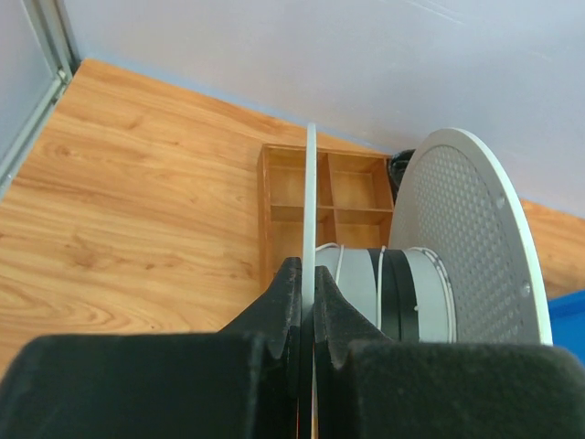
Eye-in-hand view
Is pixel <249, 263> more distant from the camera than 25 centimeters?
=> yes
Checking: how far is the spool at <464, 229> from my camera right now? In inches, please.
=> approximately 5.9 inches
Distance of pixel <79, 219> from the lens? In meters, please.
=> approximately 0.468 meters
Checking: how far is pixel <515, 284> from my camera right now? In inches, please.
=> approximately 4.5 inches
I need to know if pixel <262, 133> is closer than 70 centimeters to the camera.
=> yes
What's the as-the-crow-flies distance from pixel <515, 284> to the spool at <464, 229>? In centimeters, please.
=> approximately 3.9 centimeters
